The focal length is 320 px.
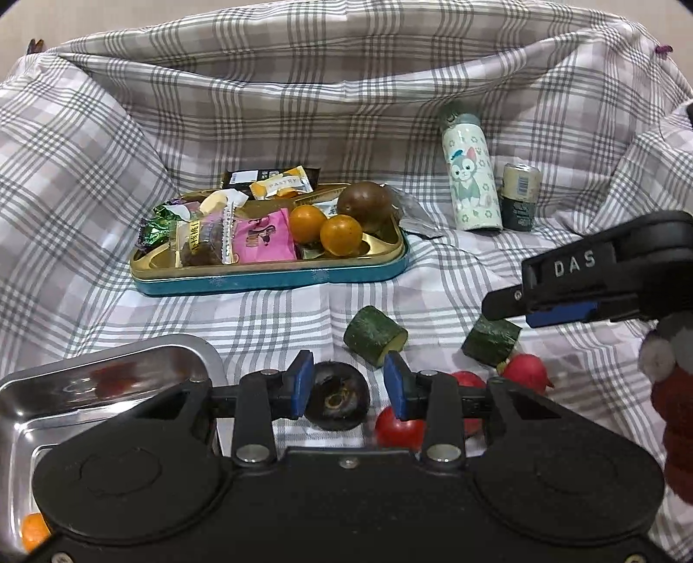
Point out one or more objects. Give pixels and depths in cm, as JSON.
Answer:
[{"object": "teal tin", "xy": [269, 277], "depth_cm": 29.1}, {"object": "checked cloth", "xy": [433, 277], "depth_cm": 31.2}, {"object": "tomato", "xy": [399, 429], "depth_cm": 16.6}, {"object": "steel tray", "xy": [108, 381], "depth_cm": 18.6}, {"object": "dark round fruit", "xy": [336, 396], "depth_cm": 18.6}]

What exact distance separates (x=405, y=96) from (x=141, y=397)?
1.407ft

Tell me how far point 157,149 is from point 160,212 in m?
0.134

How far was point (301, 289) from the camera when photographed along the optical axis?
0.291 meters

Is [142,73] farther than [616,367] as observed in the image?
Yes

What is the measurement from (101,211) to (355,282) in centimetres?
32.0

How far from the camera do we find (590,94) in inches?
12.05

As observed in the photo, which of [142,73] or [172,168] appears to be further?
[172,168]

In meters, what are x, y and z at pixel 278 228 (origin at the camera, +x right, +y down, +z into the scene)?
(-0.072, -0.053, 0.316)

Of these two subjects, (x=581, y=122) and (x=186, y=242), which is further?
(x=581, y=122)

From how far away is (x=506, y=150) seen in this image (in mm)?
419

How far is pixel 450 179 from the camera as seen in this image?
1.330 ft

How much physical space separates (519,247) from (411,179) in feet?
0.625

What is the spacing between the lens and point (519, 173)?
0.376m

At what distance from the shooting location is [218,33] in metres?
0.297

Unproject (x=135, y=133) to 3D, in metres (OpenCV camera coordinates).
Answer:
(-0.310, -0.214, 0.354)

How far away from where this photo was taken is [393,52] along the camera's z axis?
36.2 cm

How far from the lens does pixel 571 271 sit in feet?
0.352
